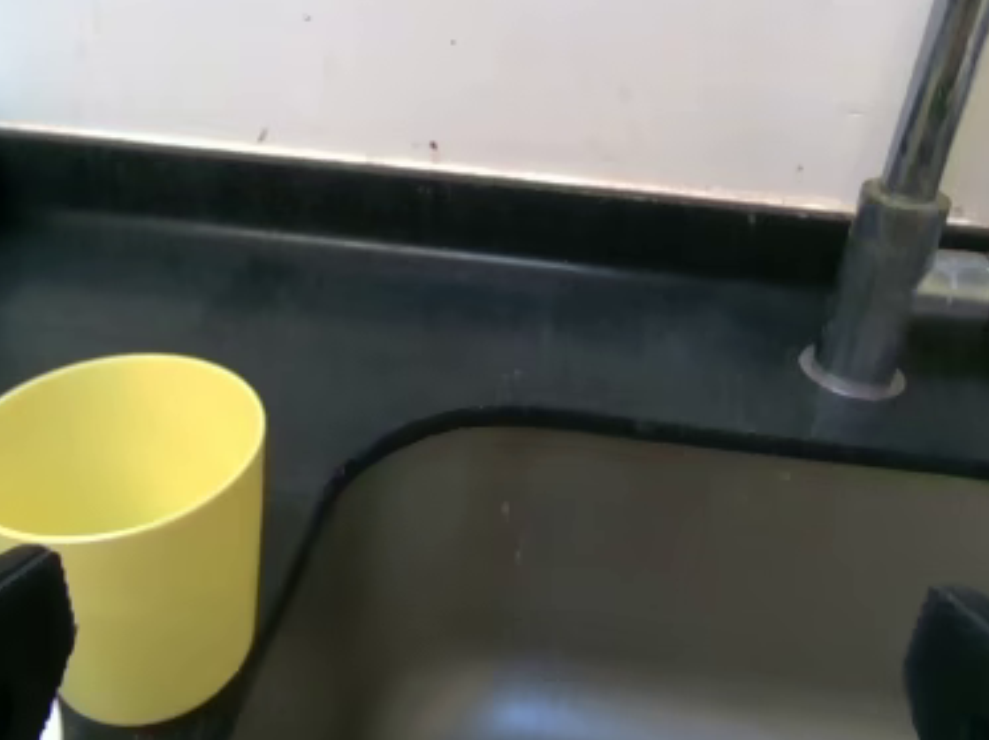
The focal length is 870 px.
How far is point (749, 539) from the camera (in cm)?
39.3
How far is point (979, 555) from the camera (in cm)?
38.4
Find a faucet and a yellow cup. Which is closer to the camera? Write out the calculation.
Faucet: at (902, 277), depth ≈ 38.1 cm
Yellow cup: at (107, 462), depth ≈ 26.6 cm
Depths: 26.6 < 38.1
Closer: yellow cup
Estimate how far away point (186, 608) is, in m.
0.225
